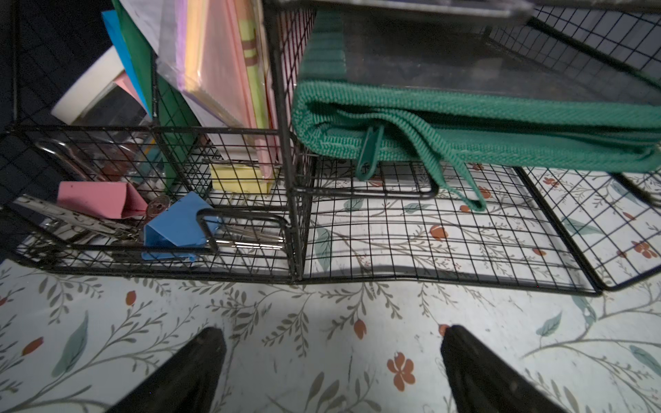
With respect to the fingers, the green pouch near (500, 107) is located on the right.
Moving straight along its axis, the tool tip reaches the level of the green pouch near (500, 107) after 0.04 meters.
